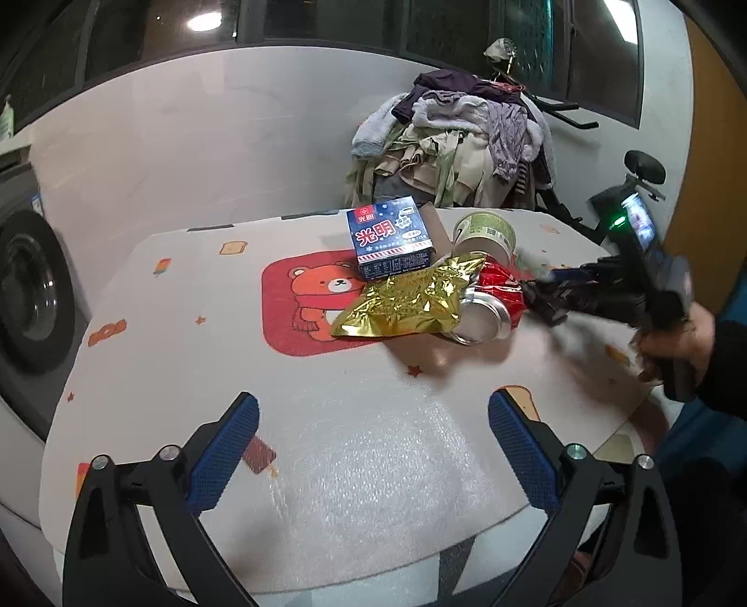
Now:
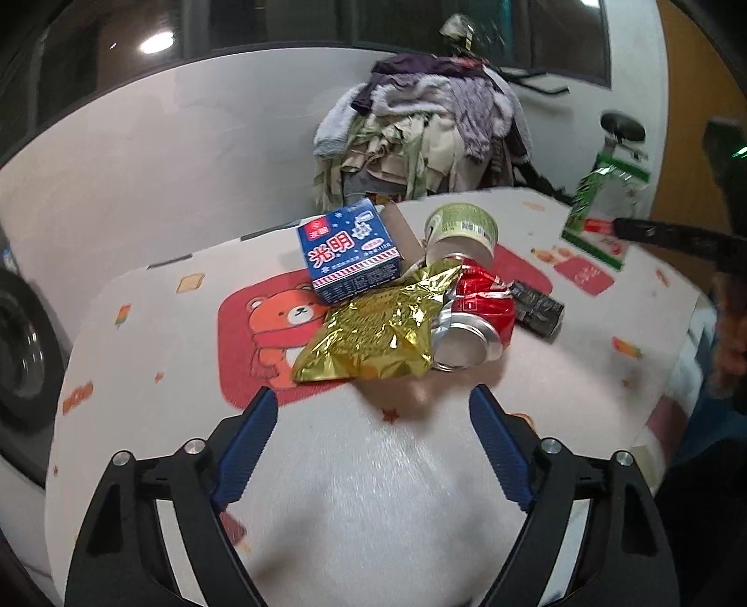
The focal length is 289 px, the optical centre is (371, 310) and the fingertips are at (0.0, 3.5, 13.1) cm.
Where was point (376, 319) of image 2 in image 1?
[411, 291]
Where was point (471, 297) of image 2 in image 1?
[488, 288]
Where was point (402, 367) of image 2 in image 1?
[435, 323]
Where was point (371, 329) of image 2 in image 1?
[407, 298]
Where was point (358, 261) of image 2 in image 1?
[398, 246]
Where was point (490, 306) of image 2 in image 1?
[504, 297]
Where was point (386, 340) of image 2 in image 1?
[421, 305]
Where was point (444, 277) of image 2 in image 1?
[470, 264]
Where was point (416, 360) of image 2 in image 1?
[446, 319]
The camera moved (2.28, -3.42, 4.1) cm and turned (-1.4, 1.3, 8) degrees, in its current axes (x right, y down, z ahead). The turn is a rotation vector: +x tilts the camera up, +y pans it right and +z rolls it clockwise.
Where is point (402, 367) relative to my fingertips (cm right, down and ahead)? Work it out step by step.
Same point in image 1: (435, 323)
Lens distortion: small
Without the rotation = (435, 323) rotated by (1.4, -1.3, -8) degrees = (429, 307)
Disparity in y = 307 - 367 = -60 px
Pixels from centre = 307 - 310 = -3 px
Depth = (focal length * move down - pixels from centre * move ahead) / disparity = (289 * (-3.42) - (-3) * 4.1) / (-60) = (-988.38 - (-12.3)) / (-60) = -976.08 / (-60) = 16.3 cm
Right of the camera = (x - centre x) * depth / focal length = (402 - 371) * 16.3 / 289 = 1.7 cm
Down from the camera = (y - centre y) * depth / focal length = (367 - 310) * 16.3 / 289 = 3.2 cm
Offset = (right, down, depth) - fingertips = (1.7, 3.2, 16.3) - (0.0, 3.5, 13.1) = (1.7, -0.3, 3.2) cm
Between the fingers? no
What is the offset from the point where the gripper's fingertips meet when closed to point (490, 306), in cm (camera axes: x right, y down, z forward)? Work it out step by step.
Same point in image 1: (504, 297)
Lens distortion: too large to triangulate
Depth: about 20.3 cm
Right of the camera: about 9.0 cm
Down from the camera: about -0.3 cm
Offset = (right, down, depth) - fingertips = (9.0, -0.3, 20.3) - (0.0, 3.5, 13.1) = (9.0, -3.8, 7.2) cm
Between the fingers? no
